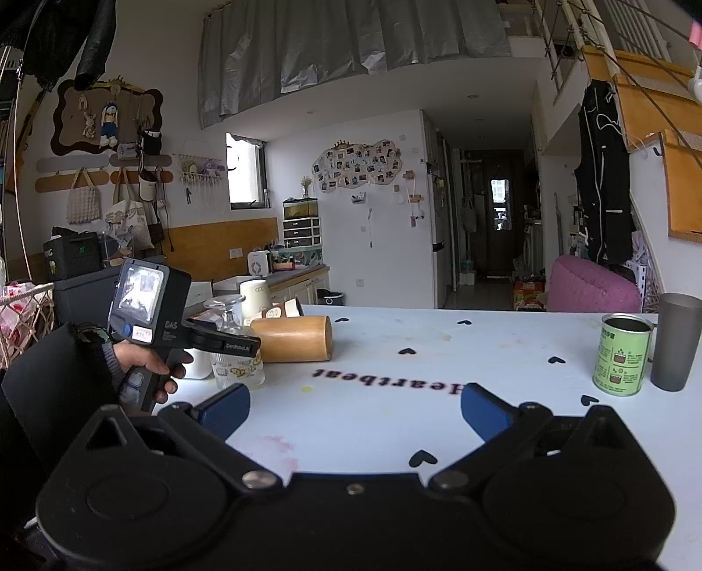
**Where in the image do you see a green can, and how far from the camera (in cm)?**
623,354, 27.9 cm

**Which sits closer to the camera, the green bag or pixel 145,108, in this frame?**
can't see any green bag

